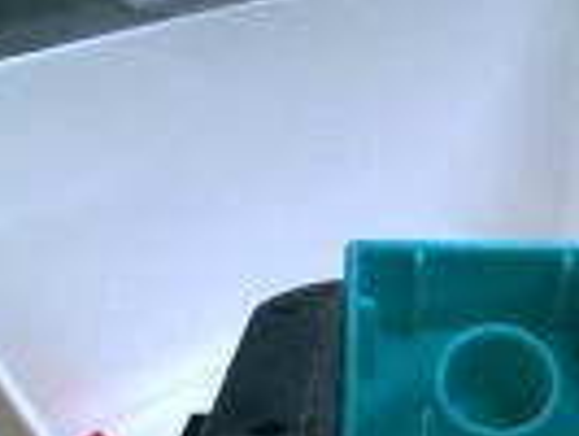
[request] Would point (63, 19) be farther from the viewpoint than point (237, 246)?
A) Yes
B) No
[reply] A
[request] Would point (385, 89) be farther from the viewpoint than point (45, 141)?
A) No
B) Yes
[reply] B
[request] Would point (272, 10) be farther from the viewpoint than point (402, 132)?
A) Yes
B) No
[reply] B
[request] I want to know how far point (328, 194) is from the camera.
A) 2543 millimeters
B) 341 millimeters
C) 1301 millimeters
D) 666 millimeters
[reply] B
